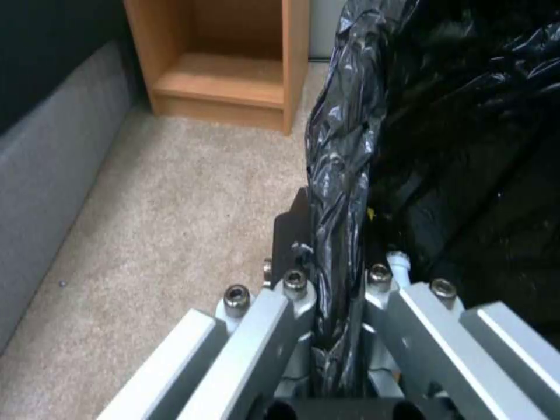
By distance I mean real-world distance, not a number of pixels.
<question>Tell me how far it is between pixel column 130, row 72 and pixel column 32, row 345. Round it.</question>
<answer>roughly 55 cm</answer>
<question>What is the depth value of pixel column 32, row 345? Round it.</question>
<answer>It's 42 cm away.</answer>
<question>In this image, which is closer: pixel column 279, row 59 or pixel column 70, row 291?</question>
<answer>Should be pixel column 70, row 291.</answer>
